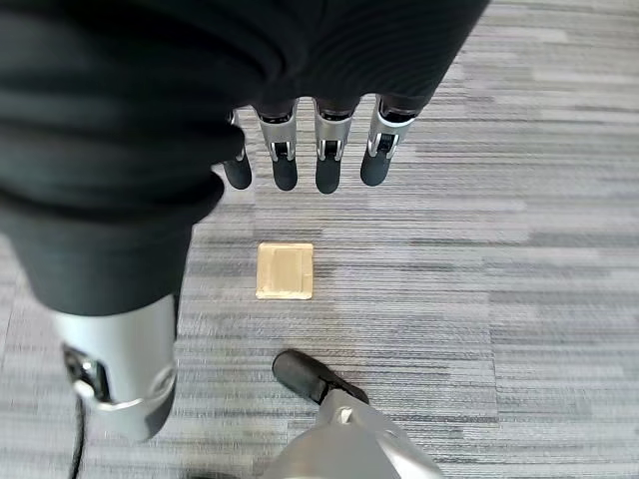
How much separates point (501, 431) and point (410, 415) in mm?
166

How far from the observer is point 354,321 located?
604 mm

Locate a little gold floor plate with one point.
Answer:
(285, 270)

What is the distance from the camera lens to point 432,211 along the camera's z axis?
0.647m

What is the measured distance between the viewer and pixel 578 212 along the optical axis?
0.644m

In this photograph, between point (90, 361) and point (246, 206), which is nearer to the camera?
point (90, 361)

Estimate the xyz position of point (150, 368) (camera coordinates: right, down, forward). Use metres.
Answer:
(-0.033, 0.024, 0.067)

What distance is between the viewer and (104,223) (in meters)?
0.043

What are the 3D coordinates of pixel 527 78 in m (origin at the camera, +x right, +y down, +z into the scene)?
(0.503, -0.397, 0.709)

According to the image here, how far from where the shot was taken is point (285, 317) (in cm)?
60.8

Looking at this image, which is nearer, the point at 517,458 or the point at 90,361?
the point at 90,361

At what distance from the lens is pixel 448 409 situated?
573mm

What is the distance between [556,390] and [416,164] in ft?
1.666

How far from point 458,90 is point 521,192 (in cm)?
26.5

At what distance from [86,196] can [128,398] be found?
48 mm

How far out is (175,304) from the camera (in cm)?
6.6

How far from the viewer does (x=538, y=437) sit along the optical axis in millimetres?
566
